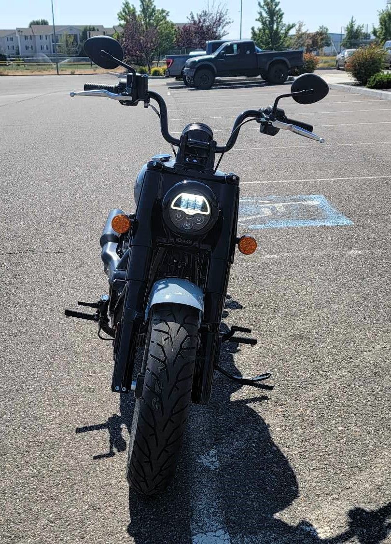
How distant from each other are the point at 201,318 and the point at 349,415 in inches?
46.9

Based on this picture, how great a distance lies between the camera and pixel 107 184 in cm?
893

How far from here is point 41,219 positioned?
23.7 ft

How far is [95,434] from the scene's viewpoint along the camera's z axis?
3.16 meters

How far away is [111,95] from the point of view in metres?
3.47

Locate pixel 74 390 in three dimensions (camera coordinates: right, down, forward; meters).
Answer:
(-0.72, 0.70, 3.57)

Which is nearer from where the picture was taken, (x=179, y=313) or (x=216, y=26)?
(x=179, y=313)

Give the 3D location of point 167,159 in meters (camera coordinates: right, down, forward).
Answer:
(-0.17, -0.66, 3.55)

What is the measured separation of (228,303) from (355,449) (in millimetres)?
1976

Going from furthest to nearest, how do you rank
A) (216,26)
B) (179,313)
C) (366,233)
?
(216,26) → (366,233) → (179,313)

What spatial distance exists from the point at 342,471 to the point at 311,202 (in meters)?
5.33

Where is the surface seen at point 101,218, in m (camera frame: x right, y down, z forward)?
(-1.13, -0.65, 7.24)

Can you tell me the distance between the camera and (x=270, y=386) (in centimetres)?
349

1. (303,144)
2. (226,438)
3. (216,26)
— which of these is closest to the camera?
(226,438)

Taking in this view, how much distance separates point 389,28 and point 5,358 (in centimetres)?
5733

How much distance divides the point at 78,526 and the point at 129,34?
6073 cm

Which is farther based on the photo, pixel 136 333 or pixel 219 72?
pixel 219 72

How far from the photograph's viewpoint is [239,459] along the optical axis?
2975mm

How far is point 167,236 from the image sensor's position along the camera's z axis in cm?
293

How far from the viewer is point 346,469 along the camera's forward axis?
9.48 ft

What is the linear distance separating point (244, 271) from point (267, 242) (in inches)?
36.3

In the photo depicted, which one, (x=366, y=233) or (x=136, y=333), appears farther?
(x=366, y=233)

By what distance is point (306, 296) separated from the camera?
16.2 feet
